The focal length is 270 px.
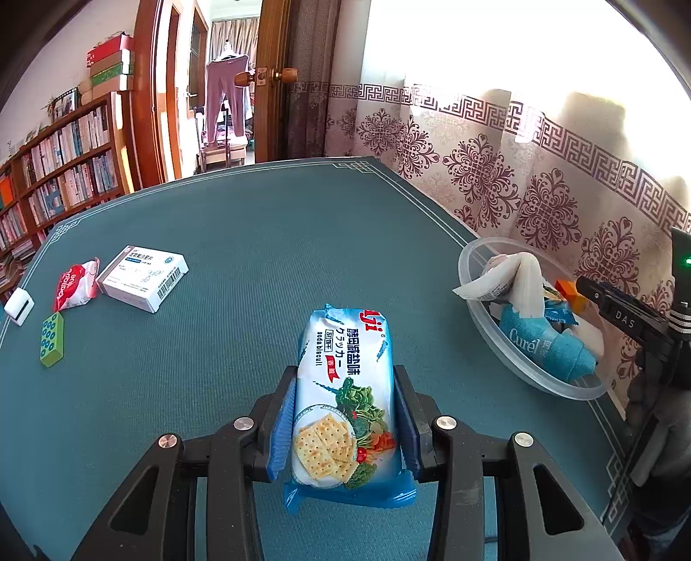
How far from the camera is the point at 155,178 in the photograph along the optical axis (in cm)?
107.3

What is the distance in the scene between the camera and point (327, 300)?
236mm

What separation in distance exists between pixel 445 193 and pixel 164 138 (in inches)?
61.13

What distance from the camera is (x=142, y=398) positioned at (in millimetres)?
147

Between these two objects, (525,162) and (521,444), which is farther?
(525,162)

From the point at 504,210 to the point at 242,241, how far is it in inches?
13.68

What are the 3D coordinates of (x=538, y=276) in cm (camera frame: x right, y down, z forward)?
(14.2, -2.0, 16.1)

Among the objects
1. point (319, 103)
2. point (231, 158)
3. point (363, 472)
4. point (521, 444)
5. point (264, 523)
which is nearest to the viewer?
point (521, 444)

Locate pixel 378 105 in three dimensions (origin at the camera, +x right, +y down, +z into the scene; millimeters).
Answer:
(82, -536, 571)

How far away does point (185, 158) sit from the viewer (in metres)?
2.080

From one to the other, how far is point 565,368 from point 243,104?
2862mm

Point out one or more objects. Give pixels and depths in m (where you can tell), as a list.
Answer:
- red snack packet (76,285)
- clear plastic bowl (488,337)
- bookshelf (61,168)
- green brick (53,339)
- small white block (20,305)
- green table (238,259): 0.262 m

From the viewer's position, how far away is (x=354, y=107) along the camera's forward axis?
2.332 feet

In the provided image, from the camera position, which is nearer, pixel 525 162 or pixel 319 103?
pixel 525 162

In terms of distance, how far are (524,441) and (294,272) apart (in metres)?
0.234

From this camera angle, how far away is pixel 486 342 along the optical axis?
219mm

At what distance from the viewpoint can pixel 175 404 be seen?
0.151 metres

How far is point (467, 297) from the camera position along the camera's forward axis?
0.199m
